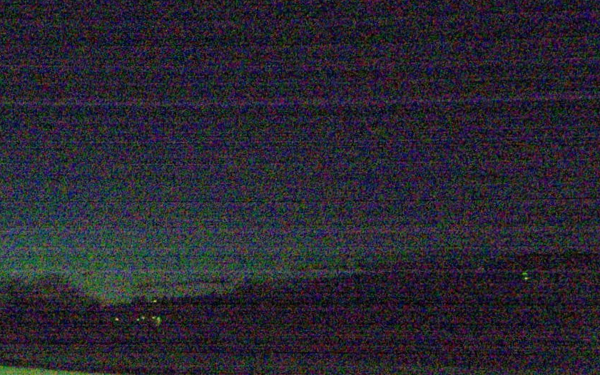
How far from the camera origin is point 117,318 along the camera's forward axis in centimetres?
4674

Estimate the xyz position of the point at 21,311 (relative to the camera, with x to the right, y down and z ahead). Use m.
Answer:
(-16.75, 7.13, 39.50)

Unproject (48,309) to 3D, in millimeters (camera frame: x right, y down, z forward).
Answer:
(-15788, 7301, 41451)

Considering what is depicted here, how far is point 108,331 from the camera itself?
45522 mm

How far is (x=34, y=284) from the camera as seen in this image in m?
42.5

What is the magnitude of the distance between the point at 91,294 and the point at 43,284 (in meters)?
4.01

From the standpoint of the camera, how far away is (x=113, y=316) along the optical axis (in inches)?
1838

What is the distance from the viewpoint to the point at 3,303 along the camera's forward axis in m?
41.5

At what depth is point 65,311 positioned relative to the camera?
3950 cm

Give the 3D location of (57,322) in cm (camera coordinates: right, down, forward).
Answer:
(-1460, 778, 3984)

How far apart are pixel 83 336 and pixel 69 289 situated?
3842 mm

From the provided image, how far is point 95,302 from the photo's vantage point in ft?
150

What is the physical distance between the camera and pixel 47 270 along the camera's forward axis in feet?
138

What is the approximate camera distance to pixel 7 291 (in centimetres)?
4159
